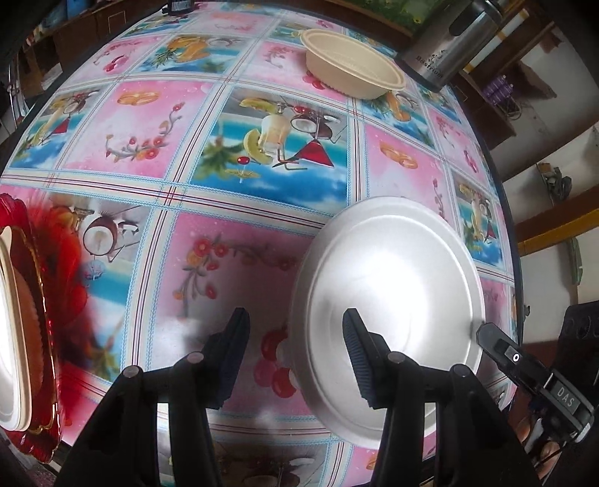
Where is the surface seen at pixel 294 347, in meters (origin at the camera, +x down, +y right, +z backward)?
(0.044, -0.001, -0.101)

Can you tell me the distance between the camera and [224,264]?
143 mm

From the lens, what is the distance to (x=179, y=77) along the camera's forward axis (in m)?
0.173

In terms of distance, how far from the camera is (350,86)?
8.07 inches

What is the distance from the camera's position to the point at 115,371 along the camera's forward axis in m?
0.102

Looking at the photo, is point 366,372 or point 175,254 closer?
point 366,372

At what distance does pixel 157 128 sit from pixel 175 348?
7.00 inches

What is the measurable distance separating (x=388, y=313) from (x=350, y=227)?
7.8 cm

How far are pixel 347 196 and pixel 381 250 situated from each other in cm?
6.2

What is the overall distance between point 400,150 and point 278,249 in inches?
7.49

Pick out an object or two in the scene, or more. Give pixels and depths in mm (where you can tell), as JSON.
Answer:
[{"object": "red plate", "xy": [45, 337]}, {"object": "cream bowl", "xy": [352, 64], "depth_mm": 251}, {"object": "steel flask", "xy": [453, 41]}, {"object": "white plate", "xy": [389, 300], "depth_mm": 157}]

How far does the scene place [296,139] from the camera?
0.615 feet

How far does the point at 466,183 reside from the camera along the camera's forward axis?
0.865ft

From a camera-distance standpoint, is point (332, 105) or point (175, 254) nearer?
point (175, 254)

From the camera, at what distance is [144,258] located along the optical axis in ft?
0.421

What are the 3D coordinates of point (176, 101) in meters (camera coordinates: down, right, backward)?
(-0.147, -0.116, -0.165)

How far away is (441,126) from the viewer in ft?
0.967

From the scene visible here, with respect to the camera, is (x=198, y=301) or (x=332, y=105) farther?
(x=332, y=105)
